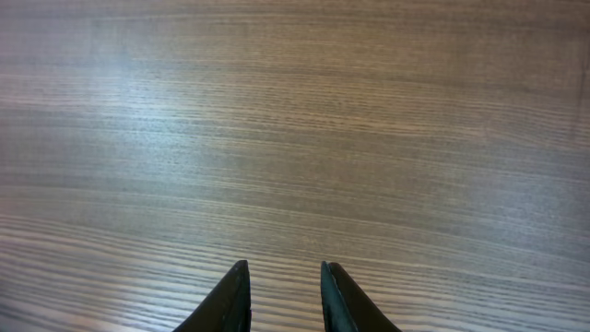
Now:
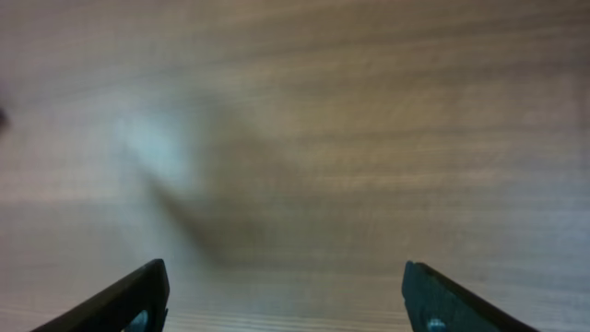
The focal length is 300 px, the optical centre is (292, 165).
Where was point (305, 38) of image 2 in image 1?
out of view
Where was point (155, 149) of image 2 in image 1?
[132, 63]
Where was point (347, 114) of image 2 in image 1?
[349, 52]
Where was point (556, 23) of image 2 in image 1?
out of view
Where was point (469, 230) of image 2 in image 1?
[454, 184]
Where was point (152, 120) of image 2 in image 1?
[131, 30]
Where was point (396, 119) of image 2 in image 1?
[400, 63]
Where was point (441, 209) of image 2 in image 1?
[430, 161]
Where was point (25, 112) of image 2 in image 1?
out of view
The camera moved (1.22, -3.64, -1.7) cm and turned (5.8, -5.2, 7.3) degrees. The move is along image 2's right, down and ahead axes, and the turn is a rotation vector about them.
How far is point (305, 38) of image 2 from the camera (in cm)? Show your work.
Same point in image 1: out of view, so can't triangulate
Estimated depth ≈ 33.5 cm
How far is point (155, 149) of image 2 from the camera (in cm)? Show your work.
Same point in image 1: (132, 63)
Lens distortion: small
With the camera's turn undone = (132, 63) rotated by (-5.8, 5.2, -7.3) degrees = (160, 117)
Shift in y = 117 - 149 = -32 px
Pixels from centre = 117 - 165 = -48 px
Depth = (focal length * move down - pixels from centre * move ahead) / shift = (300 * (-3.64) - (-48) * (-1.7)) / (-32) = (-1092 - 81.6) / (-32) = -1173.6 / (-32) = 36.7 cm
